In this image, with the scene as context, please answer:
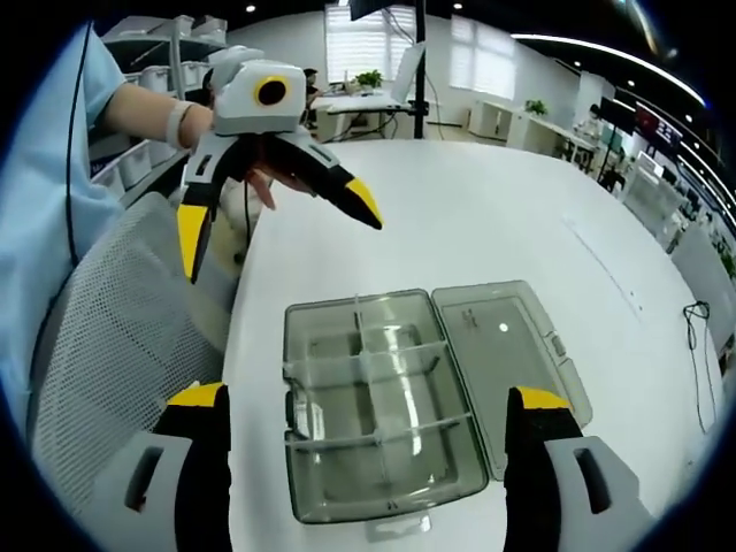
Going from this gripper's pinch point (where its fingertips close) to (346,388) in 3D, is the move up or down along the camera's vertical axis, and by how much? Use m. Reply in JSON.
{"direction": "down", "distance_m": 0.026}

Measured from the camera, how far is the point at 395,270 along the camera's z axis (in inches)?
10.75

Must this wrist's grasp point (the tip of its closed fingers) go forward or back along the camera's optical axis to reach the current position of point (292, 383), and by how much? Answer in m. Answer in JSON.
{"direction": "forward", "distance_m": 0.022}

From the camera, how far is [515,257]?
0.942 ft

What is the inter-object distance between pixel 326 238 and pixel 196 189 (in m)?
0.209

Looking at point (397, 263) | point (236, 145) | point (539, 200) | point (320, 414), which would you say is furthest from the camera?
point (539, 200)

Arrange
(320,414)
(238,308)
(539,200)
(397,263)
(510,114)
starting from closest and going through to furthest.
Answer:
1. (320,414)
2. (238,308)
3. (397,263)
4. (539,200)
5. (510,114)

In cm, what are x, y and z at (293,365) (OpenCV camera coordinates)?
(-4.9, 5.5, 14.7)

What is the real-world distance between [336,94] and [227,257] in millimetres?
2544

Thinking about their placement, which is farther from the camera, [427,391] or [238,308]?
[238,308]

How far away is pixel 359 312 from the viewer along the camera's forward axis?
192 millimetres

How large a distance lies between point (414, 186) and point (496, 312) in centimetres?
30.0

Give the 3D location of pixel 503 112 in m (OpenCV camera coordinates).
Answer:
(2.427, -3.055, 3.106)

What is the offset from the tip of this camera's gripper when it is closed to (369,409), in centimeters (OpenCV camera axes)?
(-0.3, 3.9, 4.6)

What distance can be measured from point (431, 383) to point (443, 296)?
0.245 feet

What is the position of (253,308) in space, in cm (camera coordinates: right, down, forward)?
(-12.4, 3.0, 24.1)

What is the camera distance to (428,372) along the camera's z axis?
0.190 m

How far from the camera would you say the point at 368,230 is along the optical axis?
32.7 centimetres

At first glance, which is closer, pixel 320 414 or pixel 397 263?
pixel 320 414

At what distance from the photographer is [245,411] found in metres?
0.166

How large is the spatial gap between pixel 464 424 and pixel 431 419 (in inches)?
1.48

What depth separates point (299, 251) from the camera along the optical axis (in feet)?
0.989

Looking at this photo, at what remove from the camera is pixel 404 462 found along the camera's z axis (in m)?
0.140

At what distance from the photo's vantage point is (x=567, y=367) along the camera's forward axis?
0.494ft

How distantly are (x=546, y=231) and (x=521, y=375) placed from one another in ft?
0.988

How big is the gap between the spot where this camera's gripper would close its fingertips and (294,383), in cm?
6.7

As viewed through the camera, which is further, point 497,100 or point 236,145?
point 497,100
